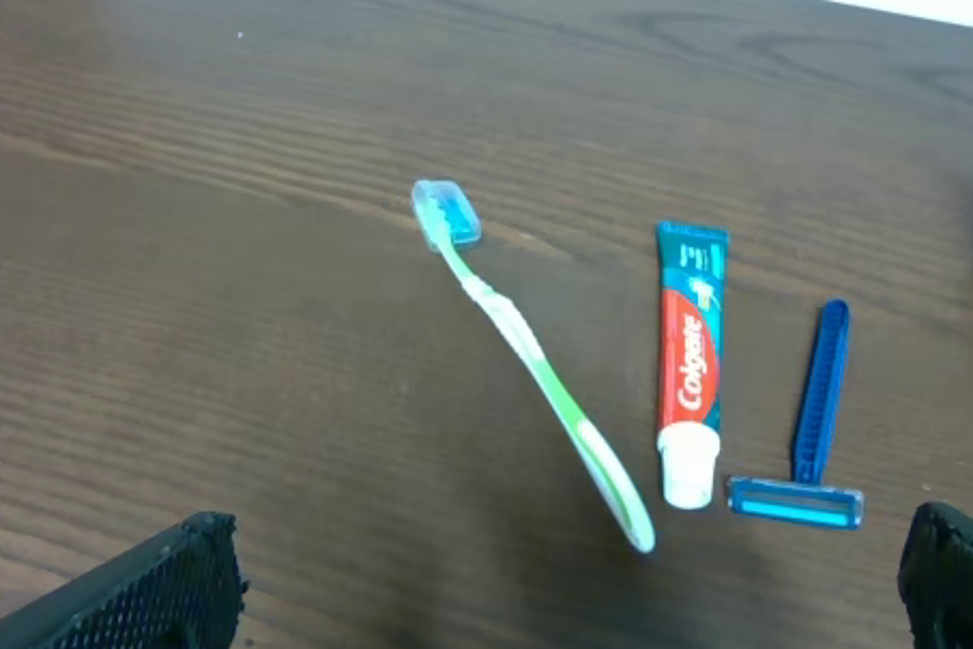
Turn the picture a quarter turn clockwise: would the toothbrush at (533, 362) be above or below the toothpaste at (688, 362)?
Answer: Above.
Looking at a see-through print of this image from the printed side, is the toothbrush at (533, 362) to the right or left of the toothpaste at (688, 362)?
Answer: Left.
